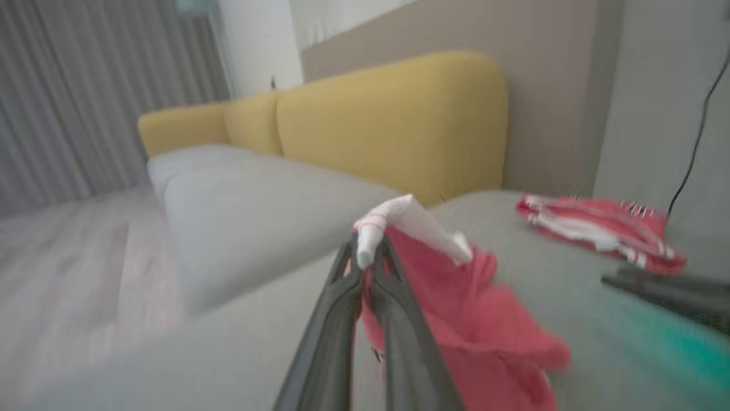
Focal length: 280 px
1. What's the range from the camera to the point at [219, 81]?
10.0 ft
2. What's the range from the camera to the point at [113, 186]?
8.8 ft
3. What's the range from the camera to the point at [267, 88]?
7.3 ft
4. What's the range from the camera to the point at [313, 23]?
5.5 ft
5. What's the range from the camera to the point at [651, 141]?
2.5 ft
6. What's the range from the camera to the point at [161, 48]?
8.7 ft
7. camera to the point at [524, 254] distance pls
1.2 ft
8. distance from the point at [524, 254] to the point at [313, 23]?
6.2 ft
